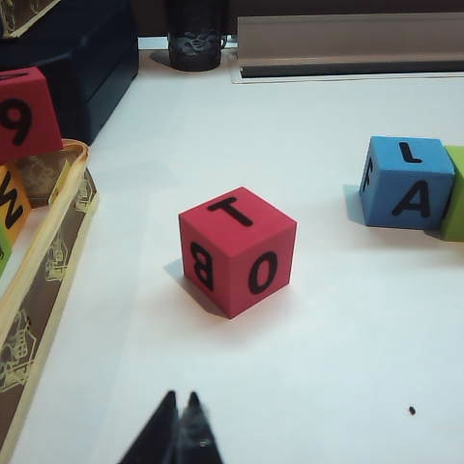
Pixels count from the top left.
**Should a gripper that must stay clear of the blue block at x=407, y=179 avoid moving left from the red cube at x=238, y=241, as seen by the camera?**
no

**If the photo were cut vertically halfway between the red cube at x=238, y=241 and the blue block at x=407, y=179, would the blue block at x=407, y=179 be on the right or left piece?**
right

